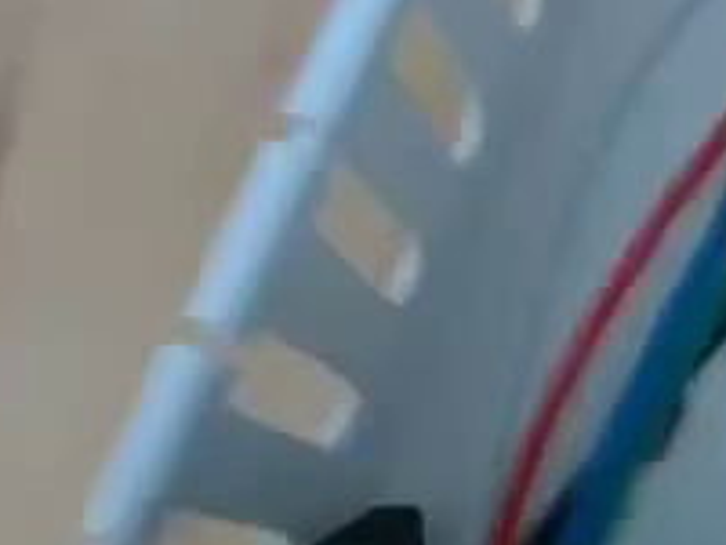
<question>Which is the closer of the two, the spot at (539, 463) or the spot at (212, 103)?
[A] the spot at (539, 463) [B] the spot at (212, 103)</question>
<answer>[A]</answer>
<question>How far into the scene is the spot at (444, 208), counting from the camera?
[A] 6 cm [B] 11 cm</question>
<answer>[B]</answer>
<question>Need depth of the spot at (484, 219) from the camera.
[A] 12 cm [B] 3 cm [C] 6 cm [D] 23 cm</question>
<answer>[A]</answer>
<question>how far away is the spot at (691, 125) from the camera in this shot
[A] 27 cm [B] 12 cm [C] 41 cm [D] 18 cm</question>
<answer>[B]</answer>
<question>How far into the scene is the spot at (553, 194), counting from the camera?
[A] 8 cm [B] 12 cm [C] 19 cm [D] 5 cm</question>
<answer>[B]</answer>
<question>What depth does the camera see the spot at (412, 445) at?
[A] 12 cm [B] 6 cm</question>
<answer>[A]</answer>
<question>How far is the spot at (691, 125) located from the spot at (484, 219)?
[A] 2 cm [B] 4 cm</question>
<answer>[A]</answer>
